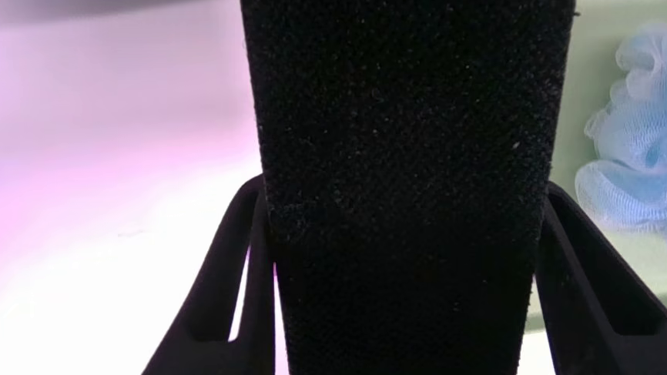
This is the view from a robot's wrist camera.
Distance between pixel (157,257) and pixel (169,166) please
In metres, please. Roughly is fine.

0.06 metres

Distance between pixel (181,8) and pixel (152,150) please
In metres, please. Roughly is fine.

0.09 metres

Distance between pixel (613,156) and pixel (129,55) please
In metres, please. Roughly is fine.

0.28 metres

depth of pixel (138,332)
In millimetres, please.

319 millimetres

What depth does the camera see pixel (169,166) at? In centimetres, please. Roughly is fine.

31 centimetres

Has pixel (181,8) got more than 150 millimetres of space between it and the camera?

yep

